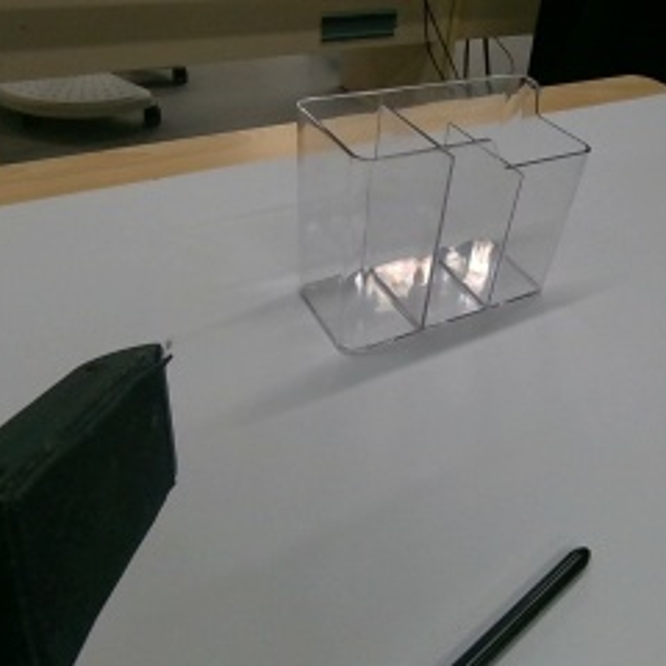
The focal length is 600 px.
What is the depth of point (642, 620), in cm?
20.3
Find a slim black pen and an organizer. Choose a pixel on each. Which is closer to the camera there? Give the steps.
Slim black pen: pixel (509, 631), depth ≈ 19.4 cm
Organizer: pixel (439, 170), depth ≈ 24.0 cm
Depths: 19.4 < 24.0
Answer: slim black pen
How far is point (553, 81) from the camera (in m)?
1.54
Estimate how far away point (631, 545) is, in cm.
22.4
